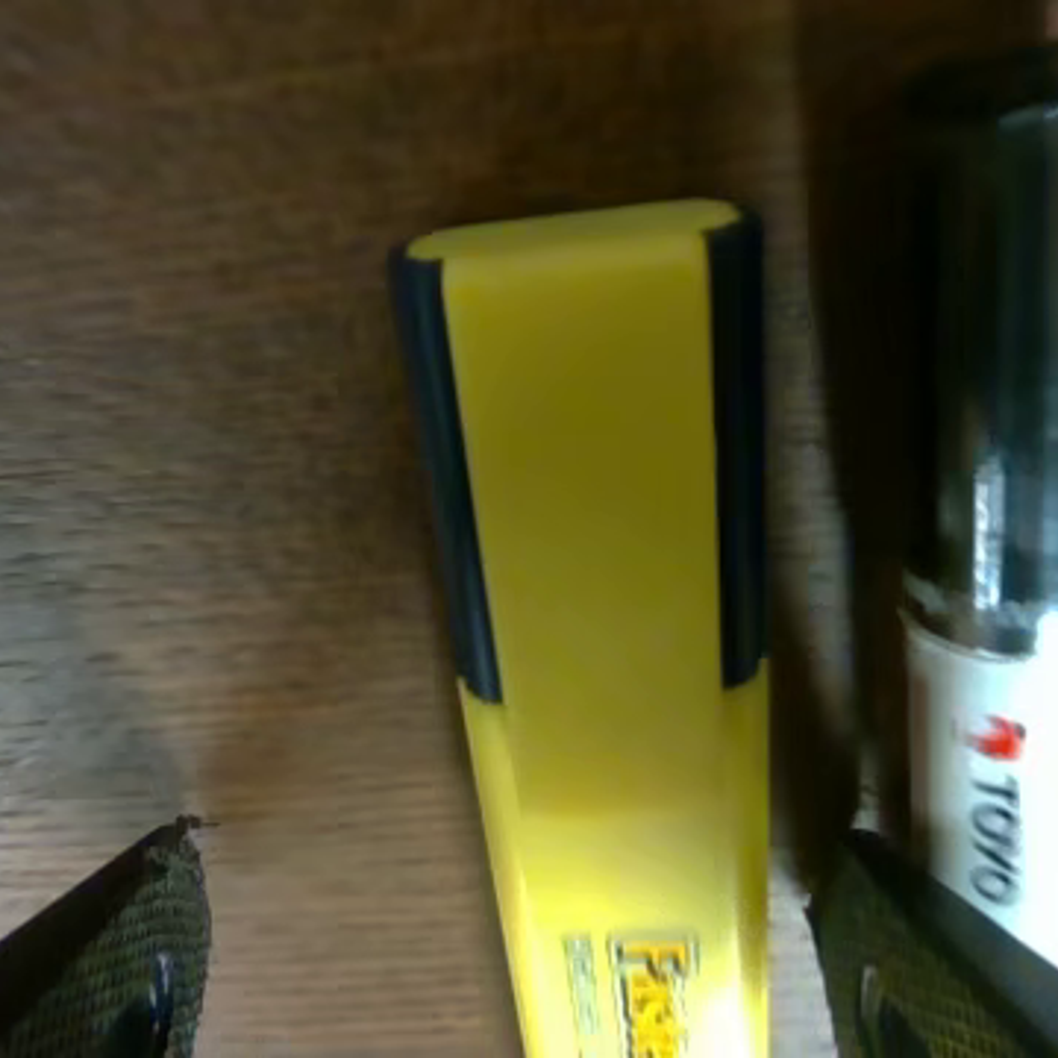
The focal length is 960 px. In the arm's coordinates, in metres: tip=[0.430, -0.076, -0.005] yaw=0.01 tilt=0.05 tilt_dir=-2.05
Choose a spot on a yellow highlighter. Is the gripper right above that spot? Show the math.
Yellow highlighter: pixel (580, 312)
Spot straight below the gripper: (515, 875)
Error right in the picture ≈ 0.004 m
Error up in the picture ≈ 0.059 m
Picture right, in the arm's axes = (cos(yaw), sin(yaw)) = (cos(0.01), sin(0.01)) = (1.000, 0.010)
Picture up, in the arm's axes = (-sin(yaw), cos(yaw)) = (-0.010, 1.000)
Move = error right * picture right + error up * picture up = 0.004 * (1.000, 0.010) + 0.059 * (-0.010, 1.000) = (0.003, 0.059) m
New position = tip + move = (0.430, -0.076) + (0.003, 0.059) = (0.433, -0.017) m
Length of the move = sqrt(0.003^2 + 0.059^2) = 0.059 m
Lined up (within 0.02 m)? 0.059 >= 0.02, so no
